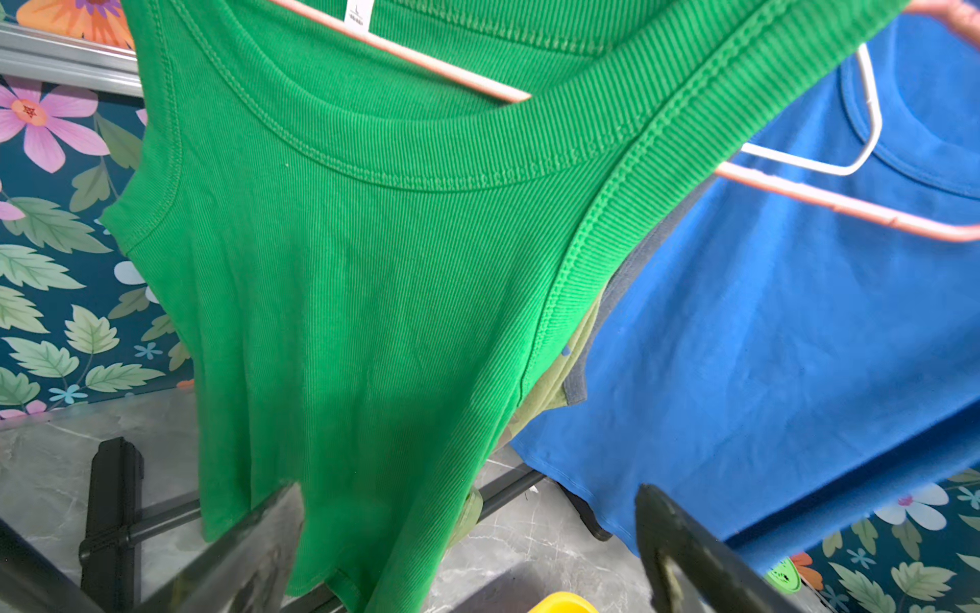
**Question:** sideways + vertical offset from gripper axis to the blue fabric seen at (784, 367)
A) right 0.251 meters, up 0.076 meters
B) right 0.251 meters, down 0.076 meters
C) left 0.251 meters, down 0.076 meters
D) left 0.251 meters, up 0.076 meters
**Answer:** B) right 0.251 meters, down 0.076 meters

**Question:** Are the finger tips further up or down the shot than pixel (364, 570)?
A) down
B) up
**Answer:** B) up

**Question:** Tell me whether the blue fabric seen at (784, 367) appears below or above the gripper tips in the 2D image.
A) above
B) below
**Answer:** A) above

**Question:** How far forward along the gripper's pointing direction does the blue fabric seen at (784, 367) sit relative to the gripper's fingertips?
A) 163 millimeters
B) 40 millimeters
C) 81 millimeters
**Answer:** A) 163 millimeters

